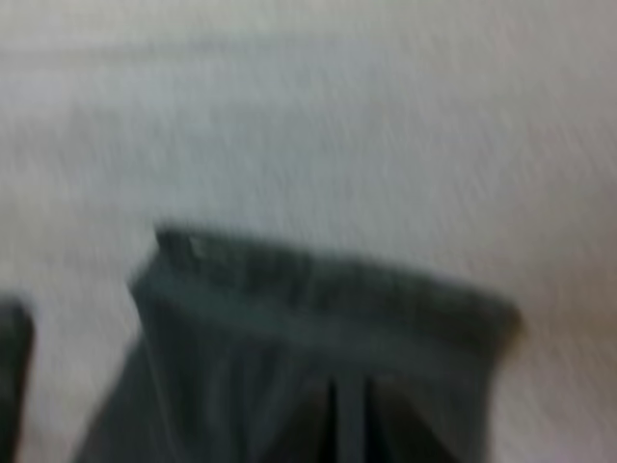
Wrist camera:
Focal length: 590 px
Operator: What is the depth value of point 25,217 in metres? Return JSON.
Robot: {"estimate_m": 0.505}
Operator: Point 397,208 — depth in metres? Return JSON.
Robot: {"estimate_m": 0.410}
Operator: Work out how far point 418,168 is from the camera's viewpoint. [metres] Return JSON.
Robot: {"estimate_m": 0.412}
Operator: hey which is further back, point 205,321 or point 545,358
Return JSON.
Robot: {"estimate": "point 205,321"}
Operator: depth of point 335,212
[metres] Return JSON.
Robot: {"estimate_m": 0.423}
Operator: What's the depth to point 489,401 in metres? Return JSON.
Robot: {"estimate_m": 0.360}
